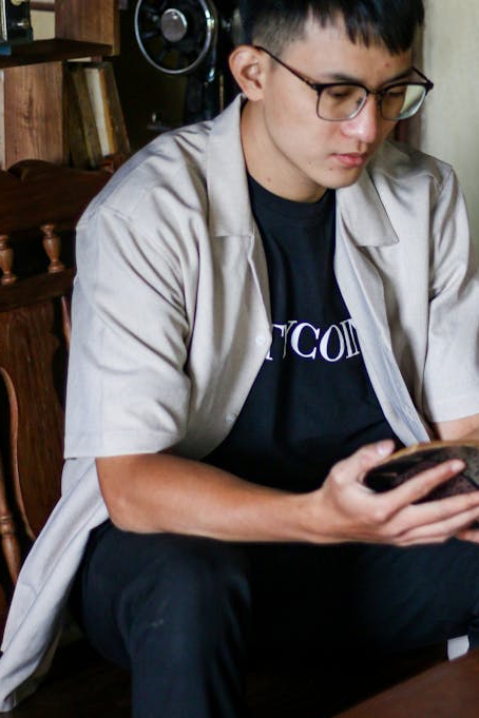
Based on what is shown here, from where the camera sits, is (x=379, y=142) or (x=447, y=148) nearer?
(x=379, y=142)

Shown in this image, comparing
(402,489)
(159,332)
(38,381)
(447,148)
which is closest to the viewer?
(402,489)

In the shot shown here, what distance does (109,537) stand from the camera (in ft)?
6.35

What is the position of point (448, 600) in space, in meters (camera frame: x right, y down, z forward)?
(0.28, 0.33, 2.02)

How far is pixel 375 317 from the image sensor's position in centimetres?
206

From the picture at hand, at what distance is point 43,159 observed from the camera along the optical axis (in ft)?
8.08

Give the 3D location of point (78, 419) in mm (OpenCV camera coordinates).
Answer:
(-207, 77, 1933)

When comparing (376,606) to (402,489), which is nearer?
(402,489)

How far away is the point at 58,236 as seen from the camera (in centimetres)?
231

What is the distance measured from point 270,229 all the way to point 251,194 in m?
0.05

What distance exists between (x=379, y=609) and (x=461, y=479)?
0.46 meters

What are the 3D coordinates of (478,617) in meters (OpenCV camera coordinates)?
(0.33, 0.35, 2.04)

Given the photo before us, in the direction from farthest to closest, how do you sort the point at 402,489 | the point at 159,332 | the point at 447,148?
the point at 447,148 → the point at 159,332 → the point at 402,489

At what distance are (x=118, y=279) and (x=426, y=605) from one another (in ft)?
2.01

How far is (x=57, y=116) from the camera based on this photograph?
244 cm

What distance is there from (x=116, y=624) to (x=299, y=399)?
0.40 meters

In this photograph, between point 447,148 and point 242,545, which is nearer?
point 242,545

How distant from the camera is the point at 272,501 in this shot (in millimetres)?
1729

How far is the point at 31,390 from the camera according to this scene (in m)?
2.23

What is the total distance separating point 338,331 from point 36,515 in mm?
546

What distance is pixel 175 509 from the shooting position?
5.91 ft

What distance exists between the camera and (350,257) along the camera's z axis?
6.75 feet

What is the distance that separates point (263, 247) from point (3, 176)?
43 centimetres
